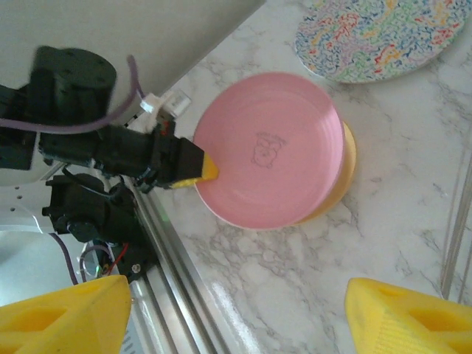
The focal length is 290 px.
If something struck the large multicoloured speckled plate @ (351, 40) on its right as seen in the photo, would the large multicoloured speckled plate @ (351, 40) move toward the middle or the edge of the frame? The middle.
Which way, right or left, should you tell someone standing behind the camera and facing the same way to turn so the large multicoloured speckled plate @ (351, 40) is straight ahead? Right.
